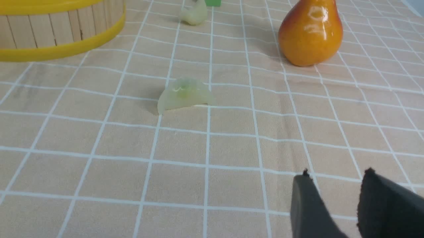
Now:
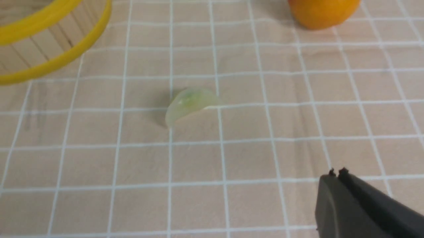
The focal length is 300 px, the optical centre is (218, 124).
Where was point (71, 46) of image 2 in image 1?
[81, 39]
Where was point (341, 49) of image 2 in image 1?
[322, 82]
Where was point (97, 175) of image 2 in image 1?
[78, 142]
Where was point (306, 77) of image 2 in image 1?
[291, 96]
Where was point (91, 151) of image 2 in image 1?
[77, 122]
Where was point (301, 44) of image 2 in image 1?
[287, 73]
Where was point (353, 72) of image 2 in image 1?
[332, 99]
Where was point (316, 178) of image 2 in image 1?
[296, 173]
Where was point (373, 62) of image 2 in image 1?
[350, 95]
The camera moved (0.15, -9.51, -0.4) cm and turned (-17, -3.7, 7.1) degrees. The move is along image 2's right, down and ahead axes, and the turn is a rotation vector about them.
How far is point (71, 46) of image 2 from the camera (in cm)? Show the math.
In image 1: (81, 39)
Lens distortion: small
With the camera's turn undone = (81, 39) rotated by (17, 3.7, -7.1) degrees = (72, -45)
Disparity in y = -45 - 46 = -91 px
Pixels from centre = -45 - 124 = -169 px
Depth = (focal length * move down - pixels from centre * move ahead) / disparity = (300 * (-9.51) - (-169) * (-0.4)) / (-91) = (-2853 - 67.6) / (-91) = -2920.6 / (-91) = 32.1 cm
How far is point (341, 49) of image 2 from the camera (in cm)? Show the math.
In image 1: (322, 82)
Lens distortion: small
With the camera's turn undone = (322, 82) rotated by (17, 3.7, -7.1) degrees = (343, -34)
Disparity in y = -34 - 49 = -83 px
Pixels from centre = -34 - 124 = -158 px
Depth = (focal length * move down - pixels from centre * move ahead) / disparity = (300 * (-9.51) - (-158) * (-0.4)) / (-83) = (-2853 - 63.2) / (-83) = -2916.2 / (-83) = 35.1 cm
